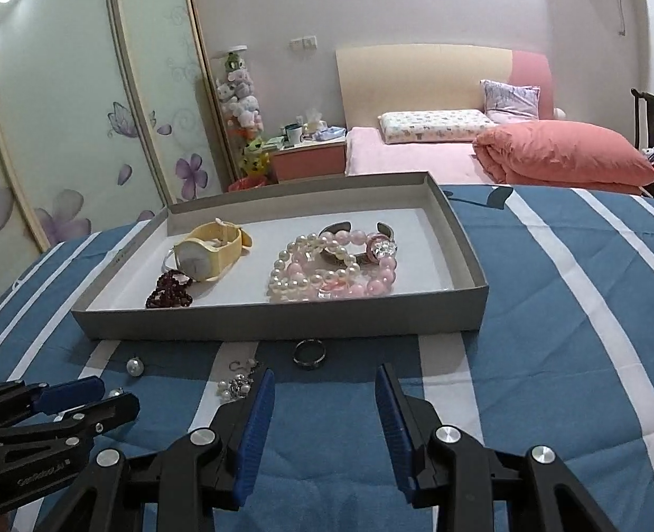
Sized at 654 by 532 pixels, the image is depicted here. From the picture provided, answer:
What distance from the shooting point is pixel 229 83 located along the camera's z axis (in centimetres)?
172.4

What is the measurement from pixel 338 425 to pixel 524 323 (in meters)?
0.133

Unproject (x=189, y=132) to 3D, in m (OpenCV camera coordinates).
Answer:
(-0.794, -0.794, 1.681)

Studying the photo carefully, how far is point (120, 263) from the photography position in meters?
0.289

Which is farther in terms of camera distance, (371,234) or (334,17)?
(334,17)

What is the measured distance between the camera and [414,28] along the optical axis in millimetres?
1585

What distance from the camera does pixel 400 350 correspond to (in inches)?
7.14

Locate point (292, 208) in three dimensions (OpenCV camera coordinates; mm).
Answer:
(-37, -63, 352)

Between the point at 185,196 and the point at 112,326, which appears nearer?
the point at 112,326

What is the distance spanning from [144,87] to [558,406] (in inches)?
69.70

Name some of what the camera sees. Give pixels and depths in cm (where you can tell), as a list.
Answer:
- tray [273,319]: 18.9 cm
- ring [309,355]
- cluster earring [235,385]: 17.3 cm

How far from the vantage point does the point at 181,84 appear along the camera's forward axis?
156.2 cm

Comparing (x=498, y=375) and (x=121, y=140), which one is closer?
(x=498, y=375)

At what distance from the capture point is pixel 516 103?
5.199 feet

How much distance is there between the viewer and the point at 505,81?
161.1cm

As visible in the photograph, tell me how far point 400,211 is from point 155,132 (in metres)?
1.507

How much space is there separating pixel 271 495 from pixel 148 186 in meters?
1.559

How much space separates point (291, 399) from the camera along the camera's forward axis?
0.540 feet
